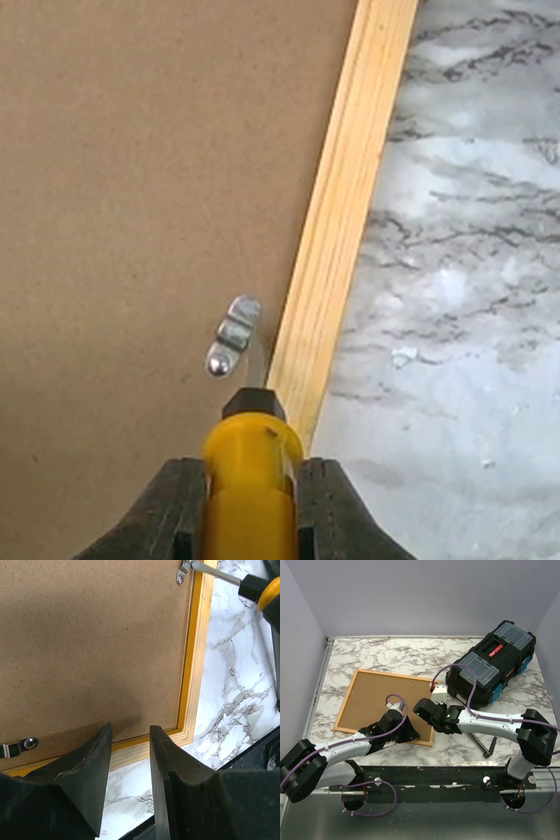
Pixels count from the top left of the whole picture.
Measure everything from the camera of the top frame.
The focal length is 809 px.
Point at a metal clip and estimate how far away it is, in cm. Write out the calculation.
Position in the image: (236, 337)
Edges: (214, 376), (251, 300)
Apparent span = sqrt((251 - 214)**2 + (376 - 300)**2) = 85 px
Physical span ~ 2.2 cm
Distance from the camera = focal length * physical span / apparent span = 809 * 2.2 / 85 = 20.9 cm
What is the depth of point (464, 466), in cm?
22.4
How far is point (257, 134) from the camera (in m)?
0.209
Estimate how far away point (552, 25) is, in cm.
21.6
